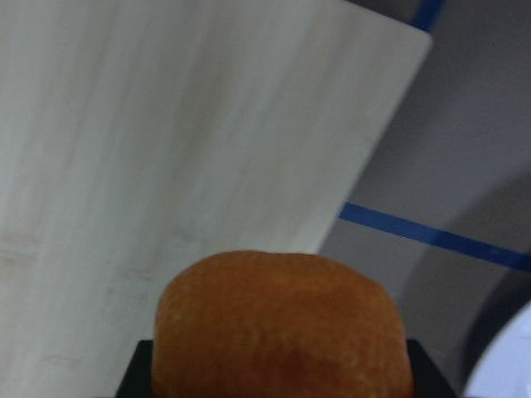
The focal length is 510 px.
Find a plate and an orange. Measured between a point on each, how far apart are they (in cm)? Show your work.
Plate: at (530, 370), depth ≈ 28.9 cm
Orange: at (279, 348), depth ≈ 12.3 cm
Gap across the image ≈ 17.1 cm
Depth gap = 28.9 - 12.3 = 16.6 cm
Total distance = √(gap across the image² + depth gap²) = √(17.1² + 16.6²) = 23.8 cm
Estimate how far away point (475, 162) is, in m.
0.25
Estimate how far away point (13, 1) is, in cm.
20.2
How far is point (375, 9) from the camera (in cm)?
21.9
